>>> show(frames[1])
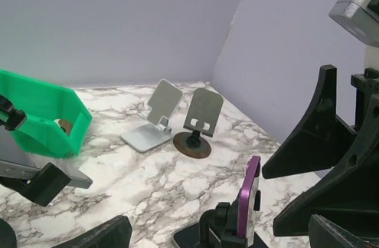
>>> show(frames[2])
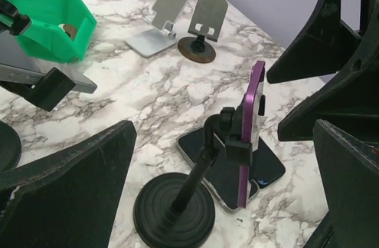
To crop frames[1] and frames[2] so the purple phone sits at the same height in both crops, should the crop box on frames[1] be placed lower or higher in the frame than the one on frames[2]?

lower

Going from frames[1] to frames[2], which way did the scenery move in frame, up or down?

up

